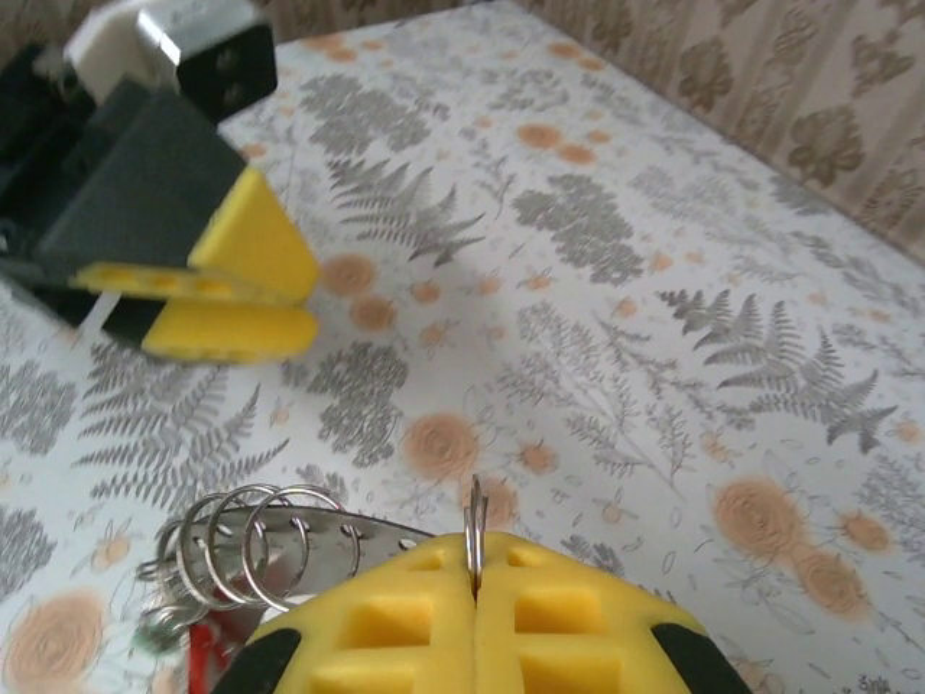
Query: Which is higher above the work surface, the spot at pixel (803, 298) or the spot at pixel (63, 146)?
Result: spot at pixel (63, 146)
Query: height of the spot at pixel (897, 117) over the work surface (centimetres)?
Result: 6.7
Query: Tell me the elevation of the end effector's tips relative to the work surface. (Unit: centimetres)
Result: 18.6
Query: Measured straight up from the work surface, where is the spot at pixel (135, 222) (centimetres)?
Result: 18.3
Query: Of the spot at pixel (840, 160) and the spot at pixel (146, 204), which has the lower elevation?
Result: spot at pixel (840, 160)
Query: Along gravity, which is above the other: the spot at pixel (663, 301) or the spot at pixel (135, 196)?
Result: spot at pixel (135, 196)
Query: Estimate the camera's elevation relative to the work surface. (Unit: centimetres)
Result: 28.1
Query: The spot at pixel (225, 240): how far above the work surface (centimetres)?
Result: 17.7
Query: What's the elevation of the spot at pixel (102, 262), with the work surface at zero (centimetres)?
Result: 17.9
